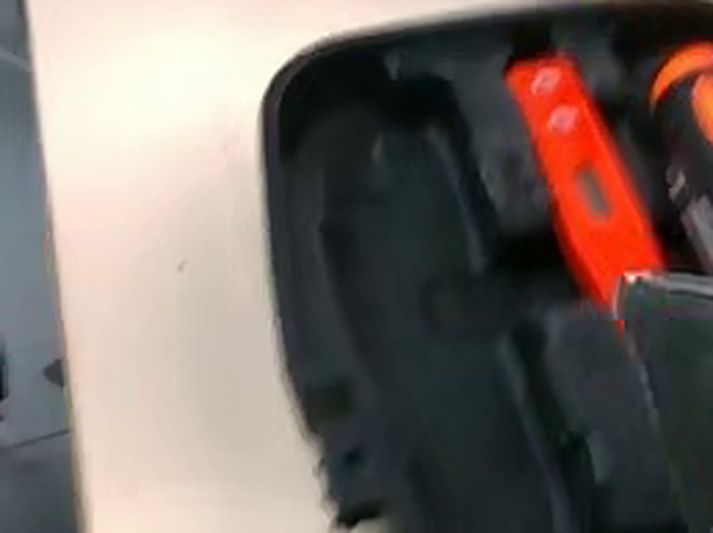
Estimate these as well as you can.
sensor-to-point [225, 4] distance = 13.2 inches
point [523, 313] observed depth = 9.8 inches
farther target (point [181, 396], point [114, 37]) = point [114, 37]
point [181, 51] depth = 12.6 inches
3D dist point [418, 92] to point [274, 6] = 2.7 inches
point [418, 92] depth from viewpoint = 11.3 inches
